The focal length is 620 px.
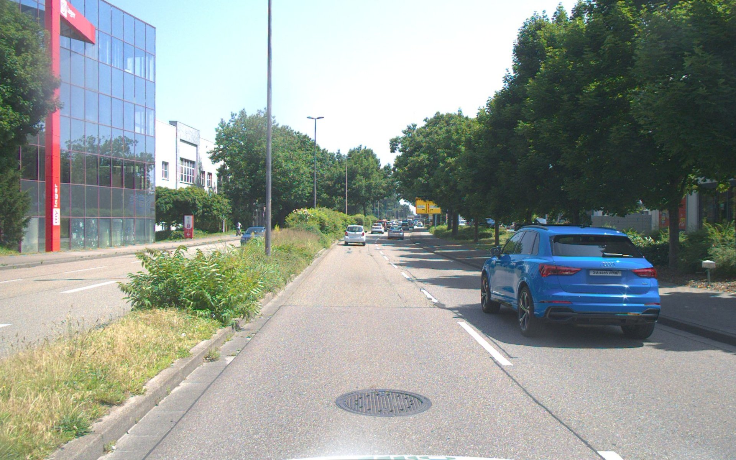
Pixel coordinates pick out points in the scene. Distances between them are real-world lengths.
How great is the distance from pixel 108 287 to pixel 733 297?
14.7 m

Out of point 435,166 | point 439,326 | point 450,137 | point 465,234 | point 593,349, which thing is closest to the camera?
point 593,349

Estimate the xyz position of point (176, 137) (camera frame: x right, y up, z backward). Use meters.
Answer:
(-24.82, 10.71, -77.92)

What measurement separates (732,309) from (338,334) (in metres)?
7.44

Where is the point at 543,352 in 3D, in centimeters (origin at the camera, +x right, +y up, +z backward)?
(218, -154, -793)

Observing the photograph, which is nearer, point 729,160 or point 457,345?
point 457,345

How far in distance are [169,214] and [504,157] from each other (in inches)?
1721

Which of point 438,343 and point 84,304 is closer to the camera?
point 438,343

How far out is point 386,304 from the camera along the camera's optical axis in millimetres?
12952

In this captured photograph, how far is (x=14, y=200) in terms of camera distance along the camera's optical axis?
3188cm

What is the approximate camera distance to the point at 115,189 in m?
49.2

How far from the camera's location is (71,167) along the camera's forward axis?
4436 centimetres

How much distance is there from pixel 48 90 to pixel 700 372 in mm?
27258

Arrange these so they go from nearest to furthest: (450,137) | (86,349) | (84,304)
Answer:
(86,349) < (84,304) < (450,137)

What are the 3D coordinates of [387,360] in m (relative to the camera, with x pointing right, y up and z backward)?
(0.16, -1.51, -7.32)

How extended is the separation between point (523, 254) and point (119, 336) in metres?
6.34

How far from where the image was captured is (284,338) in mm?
8595

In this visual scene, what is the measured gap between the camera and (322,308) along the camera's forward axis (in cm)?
1196

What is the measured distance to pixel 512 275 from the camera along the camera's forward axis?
1004 centimetres

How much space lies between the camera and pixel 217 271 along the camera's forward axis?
8634mm

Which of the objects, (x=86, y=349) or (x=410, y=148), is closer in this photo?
(x=86, y=349)

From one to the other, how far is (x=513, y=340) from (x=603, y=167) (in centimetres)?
1251

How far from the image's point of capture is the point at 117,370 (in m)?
5.34
